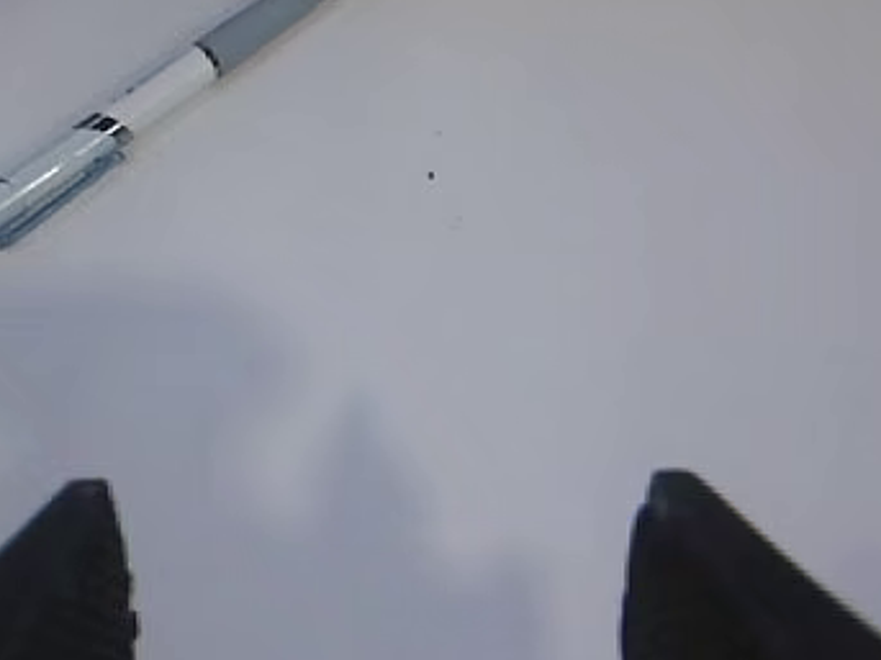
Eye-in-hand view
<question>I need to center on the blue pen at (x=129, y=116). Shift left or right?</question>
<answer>left</answer>
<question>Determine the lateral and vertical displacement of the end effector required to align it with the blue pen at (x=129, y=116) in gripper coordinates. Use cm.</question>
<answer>left: 6.0, down: 3.4</answer>
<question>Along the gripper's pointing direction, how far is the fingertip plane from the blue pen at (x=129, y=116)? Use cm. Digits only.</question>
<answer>22.2</answer>
